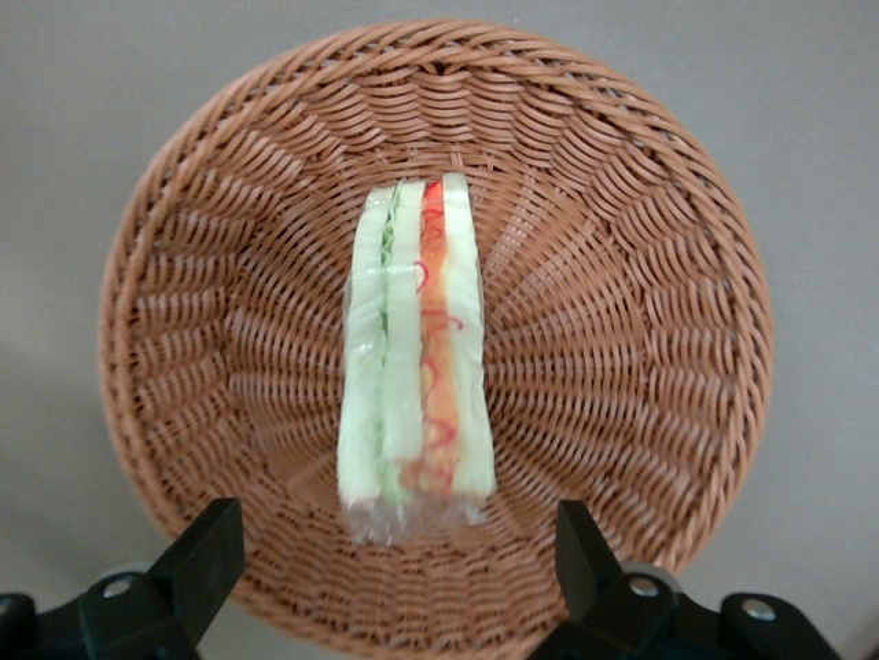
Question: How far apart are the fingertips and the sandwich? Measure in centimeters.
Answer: 4.7 centimeters

